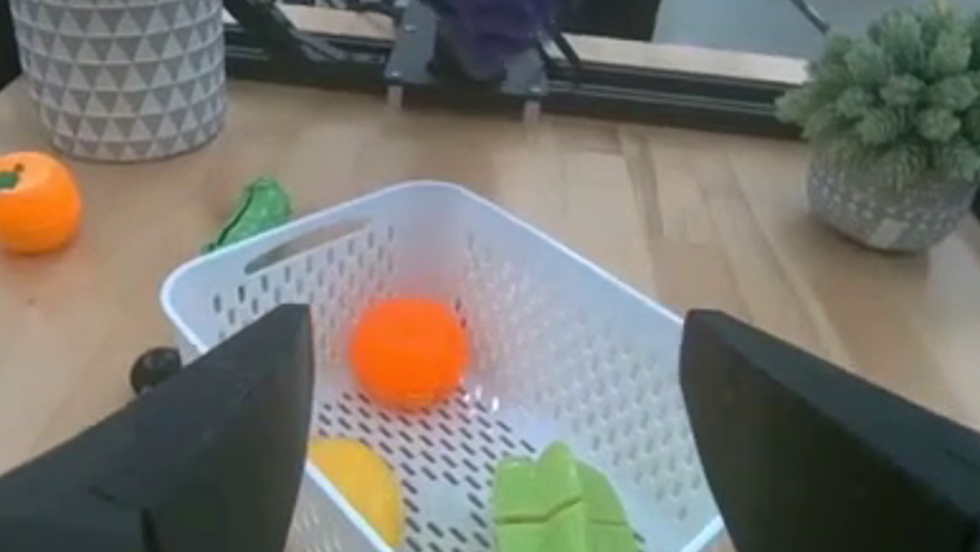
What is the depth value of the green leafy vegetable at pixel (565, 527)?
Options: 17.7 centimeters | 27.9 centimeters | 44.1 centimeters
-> 27.9 centimeters
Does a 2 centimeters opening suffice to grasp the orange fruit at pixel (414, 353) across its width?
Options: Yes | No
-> No
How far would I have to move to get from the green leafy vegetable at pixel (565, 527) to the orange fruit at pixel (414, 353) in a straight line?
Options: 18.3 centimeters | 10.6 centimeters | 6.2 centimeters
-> 10.6 centimeters
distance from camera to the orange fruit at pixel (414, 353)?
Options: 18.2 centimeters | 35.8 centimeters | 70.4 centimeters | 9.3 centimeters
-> 35.8 centimeters
